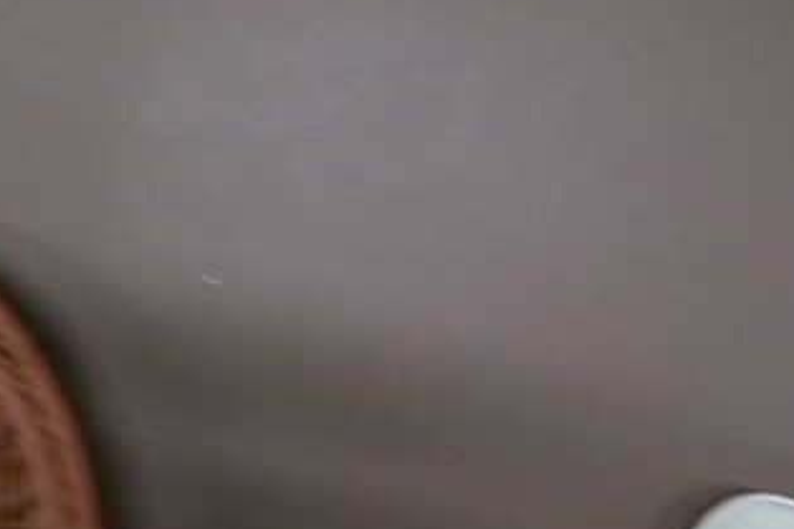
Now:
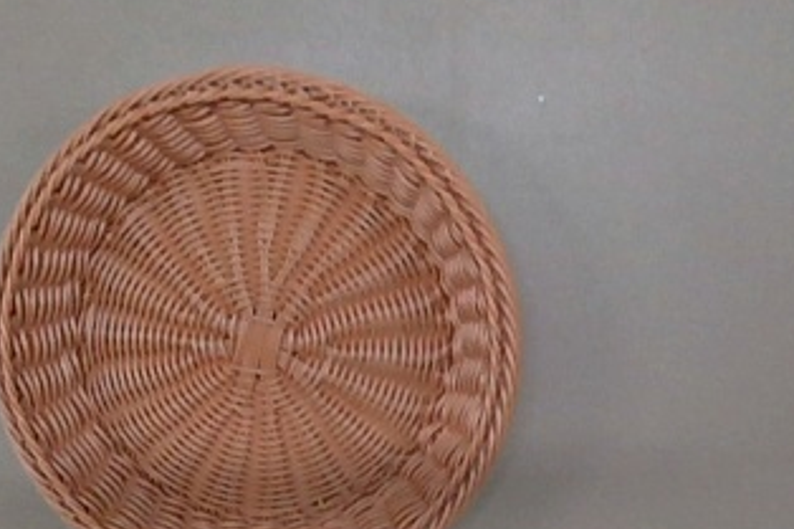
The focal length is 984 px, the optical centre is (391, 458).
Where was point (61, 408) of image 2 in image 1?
out of view
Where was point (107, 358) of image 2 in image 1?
out of view
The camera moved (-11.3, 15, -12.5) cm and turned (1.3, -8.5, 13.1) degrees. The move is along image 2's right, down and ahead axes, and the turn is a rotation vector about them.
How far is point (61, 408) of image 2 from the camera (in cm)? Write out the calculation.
Same point in image 1: out of view, so can't triangulate
Depth ≈ 57.2 cm
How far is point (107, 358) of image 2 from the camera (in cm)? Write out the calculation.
Same point in image 1: out of view, so can't triangulate
Depth ≈ 58.2 cm
